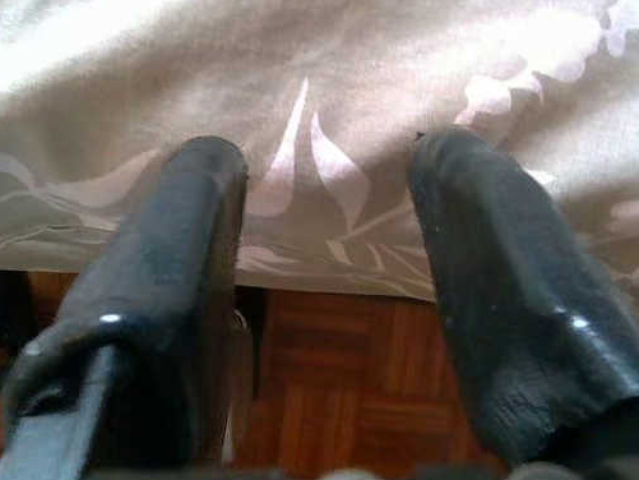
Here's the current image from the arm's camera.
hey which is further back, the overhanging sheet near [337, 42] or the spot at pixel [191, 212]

The overhanging sheet near [337, 42].

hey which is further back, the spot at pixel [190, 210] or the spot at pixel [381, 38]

The spot at pixel [381, 38].

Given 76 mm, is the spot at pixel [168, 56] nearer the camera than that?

No.

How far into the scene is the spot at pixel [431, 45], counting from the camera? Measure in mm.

~116 mm.

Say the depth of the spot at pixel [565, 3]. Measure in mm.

~110 mm.

